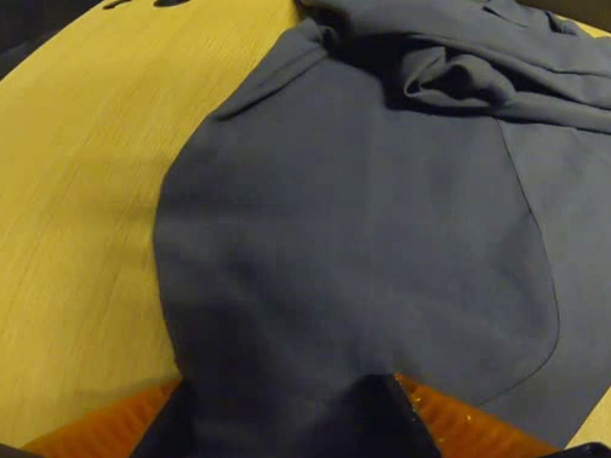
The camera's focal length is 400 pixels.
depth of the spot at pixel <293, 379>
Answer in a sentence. The distance from the camera to the spot at pixel <293, 379> is 138 mm.
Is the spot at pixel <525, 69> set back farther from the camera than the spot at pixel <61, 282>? Yes
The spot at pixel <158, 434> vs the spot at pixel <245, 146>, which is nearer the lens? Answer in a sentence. In this photo, of the spot at pixel <158, 434> and the spot at pixel <245, 146>, the one closer to the camera is the spot at pixel <158, 434>.
